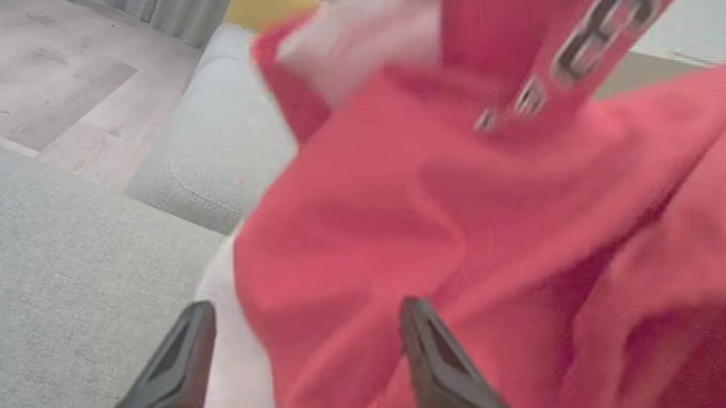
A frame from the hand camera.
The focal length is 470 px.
Of point <174, 58> and point <79, 209>, which lies nearer to the camera?
=> point <79, 209>
How much farther than point <444, 352> is point <76, 140> from the camera?
=> around 116 cm
Could you estimate how far point <161, 95> is from the camera?
=> around 202 cm
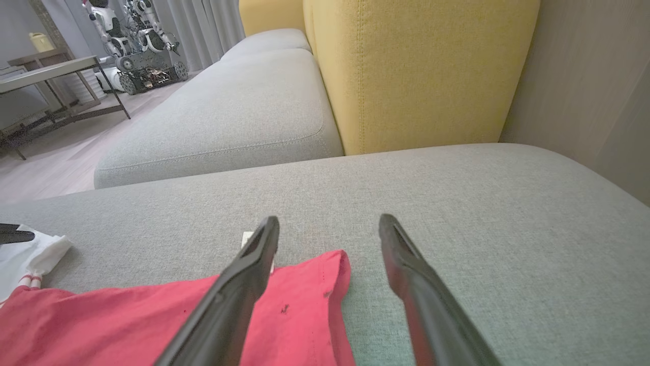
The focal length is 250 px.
Of point <90, 118> and point <238, 326>, which lies nearer to the camera?
=> point <238, 326>
How much farther than point <86, 127> is point <129, 59> from the camera?
=> around 59 cm
Could you estimate how far point <142, 126> is from the camera?
=> around 60 cm
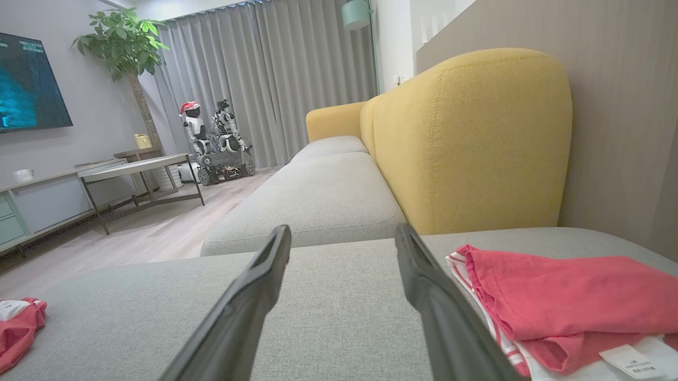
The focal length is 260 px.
Of point <618, 274> and point <187, 187>, which lies nearer to the camera?
=> point <618, 274>
Could you estimate how far point <77, 44> is from the camera?
=> around 238 cm
